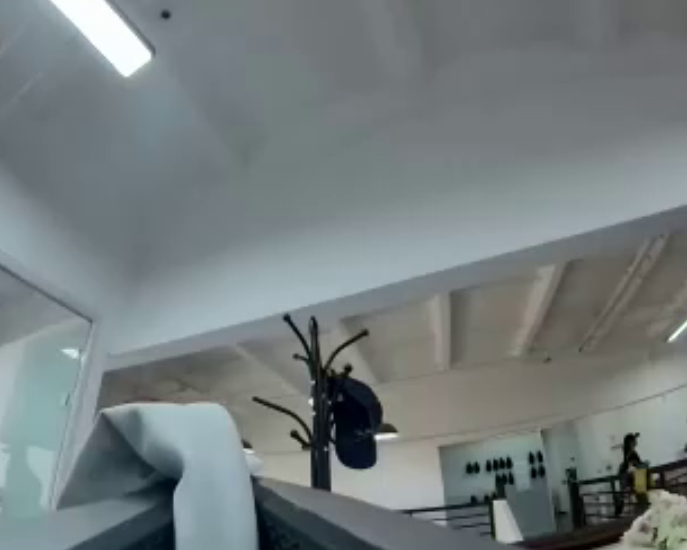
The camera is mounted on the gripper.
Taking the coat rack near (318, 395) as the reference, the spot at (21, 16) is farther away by 0.7 feet.
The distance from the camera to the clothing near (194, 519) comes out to 0.2 feet.
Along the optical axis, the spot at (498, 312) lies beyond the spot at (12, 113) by 11.7 feet.
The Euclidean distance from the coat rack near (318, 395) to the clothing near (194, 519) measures 3.1 feet.
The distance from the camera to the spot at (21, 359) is 5.2 feet.
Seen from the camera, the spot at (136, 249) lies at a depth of 8.4 feet.
